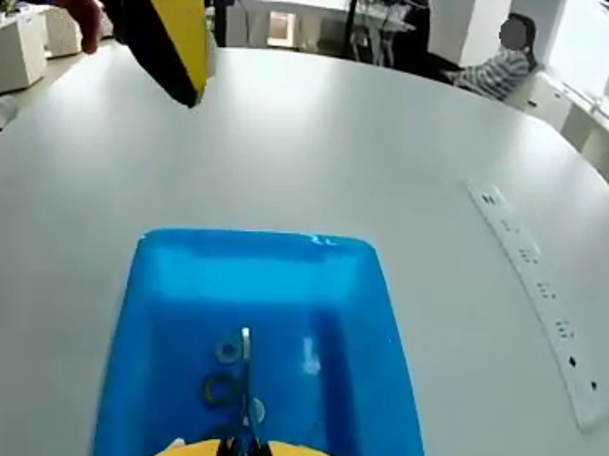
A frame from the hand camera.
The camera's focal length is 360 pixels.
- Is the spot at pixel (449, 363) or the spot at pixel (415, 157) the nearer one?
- The spot at pixel (449, 363) is closest.
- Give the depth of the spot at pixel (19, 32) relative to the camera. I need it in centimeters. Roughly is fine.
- Depth: 199cm.
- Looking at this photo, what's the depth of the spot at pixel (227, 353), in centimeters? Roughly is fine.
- It's about 18cm away.
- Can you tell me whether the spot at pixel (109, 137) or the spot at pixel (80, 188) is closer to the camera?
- Pretty sure it's the spot at pixel (80, 188).
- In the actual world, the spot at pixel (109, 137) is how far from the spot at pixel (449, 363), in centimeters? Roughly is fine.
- Around 38cm, point to point.
